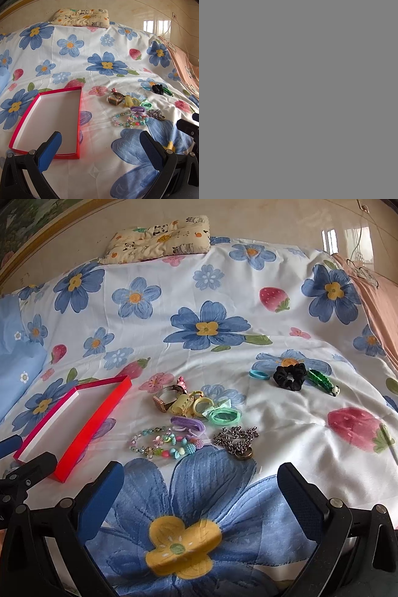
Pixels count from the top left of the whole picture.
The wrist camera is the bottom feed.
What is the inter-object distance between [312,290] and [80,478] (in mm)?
855

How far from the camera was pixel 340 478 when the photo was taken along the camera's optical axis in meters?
0.154

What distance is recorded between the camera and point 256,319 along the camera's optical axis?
59.7 centimetres

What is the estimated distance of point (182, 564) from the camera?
12.0cm

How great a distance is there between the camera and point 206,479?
19.2cm

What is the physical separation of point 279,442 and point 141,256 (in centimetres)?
75.4

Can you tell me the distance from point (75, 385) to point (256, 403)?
524mm

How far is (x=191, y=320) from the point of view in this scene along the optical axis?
626 mm

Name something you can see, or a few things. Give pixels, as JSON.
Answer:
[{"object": "beaded bracelet", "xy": [165, 444]}, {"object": "metal chain", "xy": [237, 441]}, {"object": "black scrunchie", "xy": [289, 376]}]

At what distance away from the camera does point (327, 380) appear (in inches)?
11.96

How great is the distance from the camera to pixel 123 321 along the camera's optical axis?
0.622 meters

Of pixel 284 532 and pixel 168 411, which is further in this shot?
pixel 168 411

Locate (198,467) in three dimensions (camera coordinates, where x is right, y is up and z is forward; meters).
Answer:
(0.000, -0.079, 0.207)

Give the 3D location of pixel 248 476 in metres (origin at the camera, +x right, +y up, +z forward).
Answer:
(0.050, -0.080, 0.176)

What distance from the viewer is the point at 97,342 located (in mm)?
633

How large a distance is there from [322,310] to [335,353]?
0.195 metres

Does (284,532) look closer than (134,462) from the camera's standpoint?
Yes

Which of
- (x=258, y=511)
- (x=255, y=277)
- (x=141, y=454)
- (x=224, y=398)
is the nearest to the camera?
(x=258, y=511)
